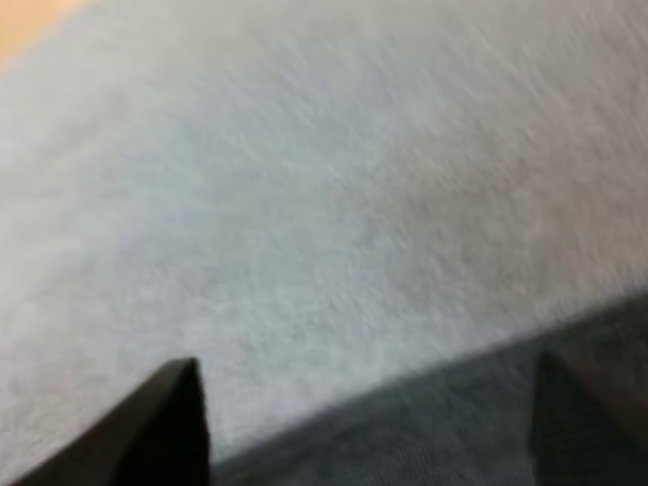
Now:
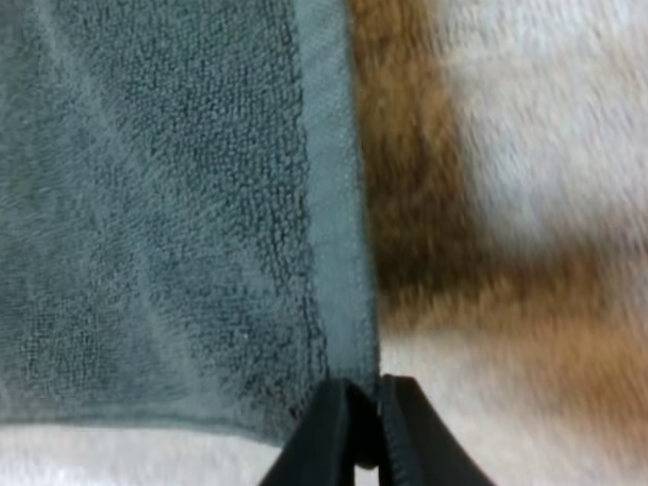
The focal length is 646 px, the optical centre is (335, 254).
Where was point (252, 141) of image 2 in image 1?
out of view
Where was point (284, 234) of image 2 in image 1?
out of view
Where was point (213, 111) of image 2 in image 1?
out of view
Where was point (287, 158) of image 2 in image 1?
out of view
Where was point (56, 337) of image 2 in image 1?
out of view
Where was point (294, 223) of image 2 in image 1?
out of view
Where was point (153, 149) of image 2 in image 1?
out of view
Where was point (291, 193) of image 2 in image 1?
out of view
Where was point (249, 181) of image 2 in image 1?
out of view
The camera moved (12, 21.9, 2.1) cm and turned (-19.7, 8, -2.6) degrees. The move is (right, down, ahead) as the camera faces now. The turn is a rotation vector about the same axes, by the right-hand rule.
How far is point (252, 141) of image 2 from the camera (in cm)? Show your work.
In image 1: out of view, so can't triangulate
Depth by eye ~ 14.2 cm
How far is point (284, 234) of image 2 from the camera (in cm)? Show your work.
In image 1: out of view, so can't triangulate
Depth by eye ~ 14.0 cm
